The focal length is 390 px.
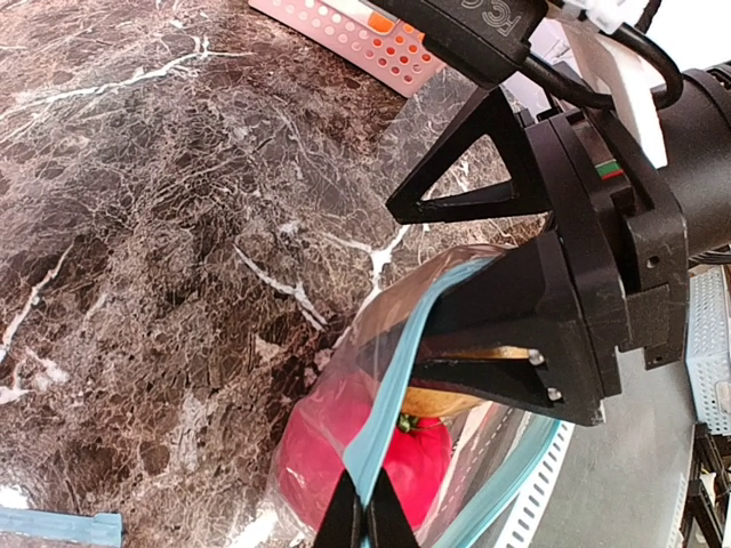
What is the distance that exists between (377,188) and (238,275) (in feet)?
0.432

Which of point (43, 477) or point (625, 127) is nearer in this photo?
point (625, 127)

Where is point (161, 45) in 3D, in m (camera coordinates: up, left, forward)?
(0.184, 0.155, 0.249)

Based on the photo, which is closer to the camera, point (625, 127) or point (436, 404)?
point (625, 127)

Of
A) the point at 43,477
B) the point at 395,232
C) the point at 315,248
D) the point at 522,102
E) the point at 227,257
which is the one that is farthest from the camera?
the point at 522,102

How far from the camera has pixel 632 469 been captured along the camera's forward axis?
1.083ft

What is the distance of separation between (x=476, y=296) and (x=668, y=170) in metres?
0.063

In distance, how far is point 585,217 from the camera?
0.072 metres

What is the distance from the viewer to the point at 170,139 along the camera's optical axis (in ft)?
0.741

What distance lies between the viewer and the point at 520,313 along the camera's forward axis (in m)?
0.073

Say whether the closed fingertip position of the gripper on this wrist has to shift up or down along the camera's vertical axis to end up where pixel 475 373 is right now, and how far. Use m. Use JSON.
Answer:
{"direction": "up", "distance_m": 0.024}

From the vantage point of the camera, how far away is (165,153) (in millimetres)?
221

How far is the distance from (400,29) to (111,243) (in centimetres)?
28.4

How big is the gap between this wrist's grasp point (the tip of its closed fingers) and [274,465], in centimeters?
11.4

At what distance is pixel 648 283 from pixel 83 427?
0.728 feet

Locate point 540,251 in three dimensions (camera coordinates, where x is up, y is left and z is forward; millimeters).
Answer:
(5, -38, 75)

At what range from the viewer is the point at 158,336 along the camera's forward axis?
0.183 meters

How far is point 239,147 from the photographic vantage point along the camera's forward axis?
0.817 ft

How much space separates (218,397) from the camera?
187mm

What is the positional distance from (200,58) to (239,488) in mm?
301

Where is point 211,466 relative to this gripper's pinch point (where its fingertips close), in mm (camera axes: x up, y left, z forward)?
(-42, 75, 79)

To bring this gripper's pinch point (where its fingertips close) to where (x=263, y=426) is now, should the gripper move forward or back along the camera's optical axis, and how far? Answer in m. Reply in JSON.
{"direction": "forward", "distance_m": 0.100}

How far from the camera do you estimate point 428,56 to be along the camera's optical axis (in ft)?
1.022

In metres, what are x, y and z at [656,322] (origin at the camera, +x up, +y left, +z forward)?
(-0.012, -0.074, 0.076)

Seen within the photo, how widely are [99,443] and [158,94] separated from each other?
22.6cm

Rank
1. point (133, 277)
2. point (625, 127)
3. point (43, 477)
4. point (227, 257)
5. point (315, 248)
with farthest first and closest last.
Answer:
point (315, 248) → point (227, 257) → point (133, 277) → point (43, 477) → point (625, 127)

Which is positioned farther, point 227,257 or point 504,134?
point 227,257
